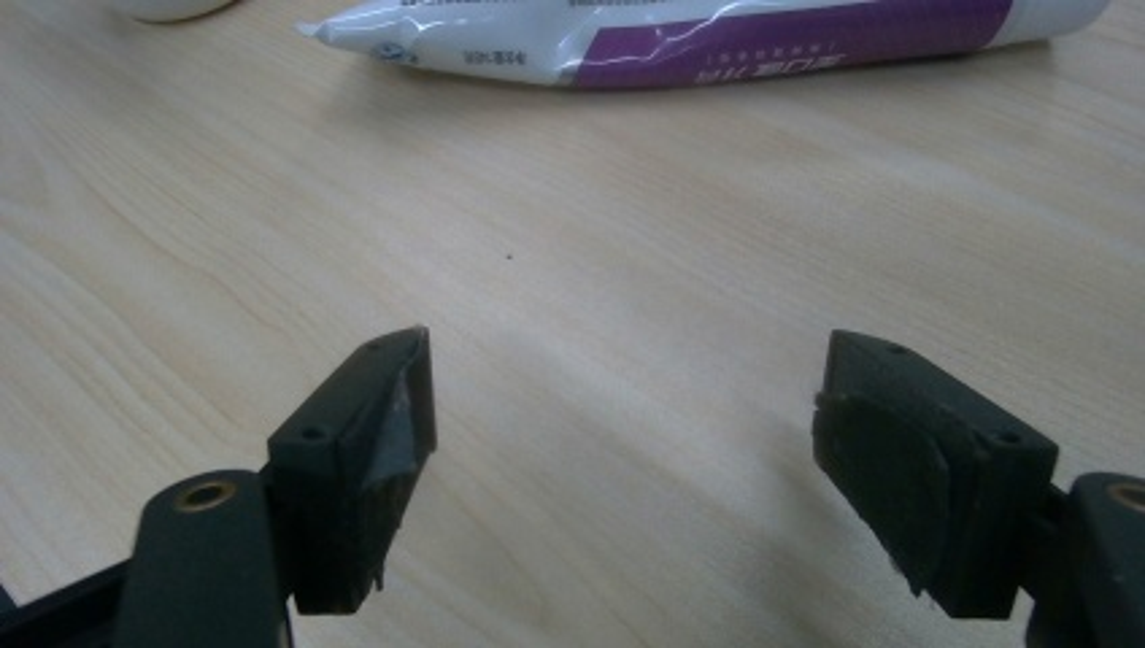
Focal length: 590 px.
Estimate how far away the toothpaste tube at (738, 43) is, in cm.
15.3
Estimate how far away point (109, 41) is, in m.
0.209
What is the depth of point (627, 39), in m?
0.154
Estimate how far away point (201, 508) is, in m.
0.061
